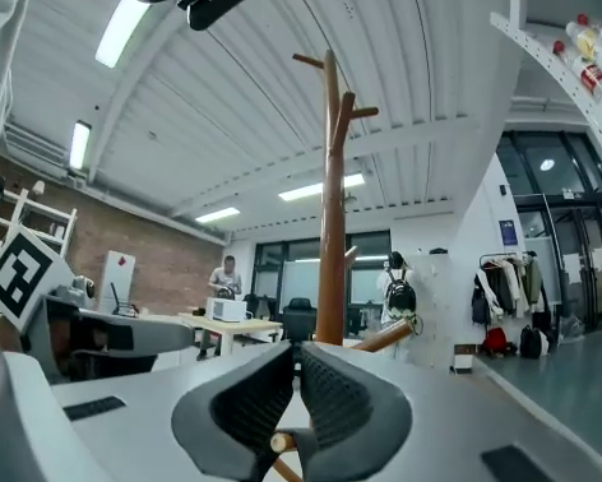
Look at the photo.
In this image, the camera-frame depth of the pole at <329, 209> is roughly 0.26 metres.
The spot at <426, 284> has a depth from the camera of 2.54 metres.
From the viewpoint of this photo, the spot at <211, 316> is 2.26 metres away.
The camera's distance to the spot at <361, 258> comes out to 4.02 metres.
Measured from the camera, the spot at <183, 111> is 1.75 metres away.
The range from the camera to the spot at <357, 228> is 3.96 metres.
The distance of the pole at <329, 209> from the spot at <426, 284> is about 3.00 metres.
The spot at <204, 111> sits 1.78 metres from the camera.
